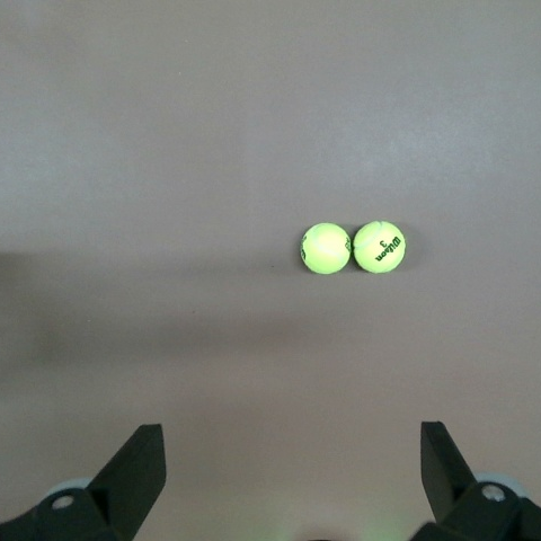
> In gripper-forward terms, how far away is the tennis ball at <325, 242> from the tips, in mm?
402mm
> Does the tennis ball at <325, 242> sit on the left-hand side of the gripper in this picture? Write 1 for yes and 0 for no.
0
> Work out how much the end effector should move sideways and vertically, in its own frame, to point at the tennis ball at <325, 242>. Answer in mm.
right: 19mm, then up: 51mm
